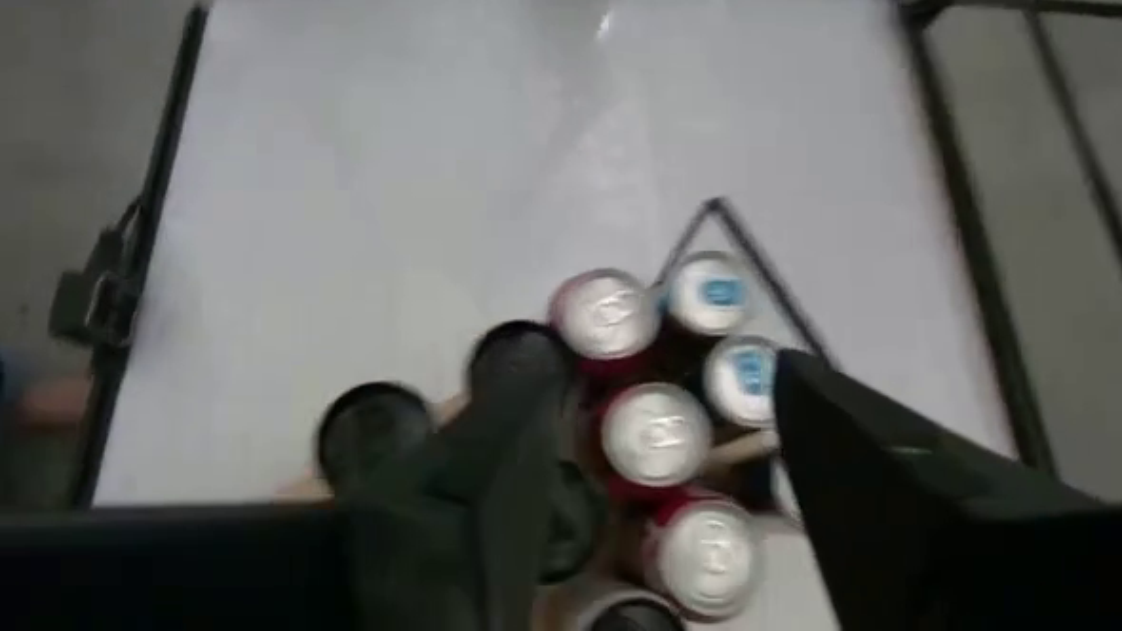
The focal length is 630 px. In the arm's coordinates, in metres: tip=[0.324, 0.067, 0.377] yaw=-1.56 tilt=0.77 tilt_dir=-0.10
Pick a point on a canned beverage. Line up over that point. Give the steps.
Canned beverage: pixel (601, 305)
Where the gripper would land: (577, 497)
Error right in the image ≈ 0.012 m
Error up in the image ≈ 0.105 m
Image right, in the arm's axes = (cos(yaw), sin(yaw)) = (cos(-1.56), sin(-1.56)) = (0.011, -1.000)
Image up, in the arm's axes = (-sin(yaw), cos(yaw)) = (1.000, 0.011)
Move = error right · image right + error up · image up = 0.012 · (0.011, -1.000) + 0.105 · (1.000, 0.011) = (0.105, -0.011) m
New position = tip + move = (0.324, 0.067) + (0.105, -0.011) = (0.429, 0.056) m
Distance to move = √(0.105² + (-0.011)²) = 0.106 m
Lined up before the move (within 0.02 m)? 0.106 ≥ 0.02, so no
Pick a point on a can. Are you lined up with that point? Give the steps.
Can: pixel (653, 422)
Where the gripper would land: (577, 497)
Error right in the image ≈ 0.040 m
Error up in the image ≈ 0.040 m
Image right, in the arm's axes = (cos(yaw), sin(yaw)) = (cos(-1.56), sin(-1.56)) = (0.011, -1.000)
Image up, in the arm's axes = (-sin(yaw), cos(yaw)) = (1.000, 0.011)
Move = error right · image right + error up · image up = 0.040 · (0.011, -1.000) + 0.040 · (1.000, 0.011) = (0.040, -0.040) m
New position = tip + move = (0.324, 0.067) + (0.040, -0.040) = (0.364, 0.027) m
Distance to move = √(0.040² + (-0.040)²) = 0.057 m
Lined up (within 0.02 m)? 0.057 ≥ 0.02, so no
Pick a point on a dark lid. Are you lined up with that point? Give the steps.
Dark lid: pixel (377, 422)
Where the gripper would land: (577, 497)
Error right in the image ≈ -0.094 m
Error up in the image ≈ 0.029 m
Image right, in the arm's axes = (cos(yaw), sin(yaw)) = (cos(-1.56), sin(-1.56)) = (0.011, -1.000)
Image up, in the arm's axes = (-sin(yaw), cos(yaw)) = (1.000, 0.011)
Move = error right · image right + error up · image up = -0.094 · (0.011, -1.000) + 0.029 · (1.000, 0.011) = (0.028, 0.094) m
New position = tip + move = (0.324, 0.067) + (0.028, 0.094) = (0.352, 0.161) m
Distance to move = √(0.028² + 0.094²) = 0.098 m
Lined up (within 0.02 m)? 0.098 ≥ 0.02, so no
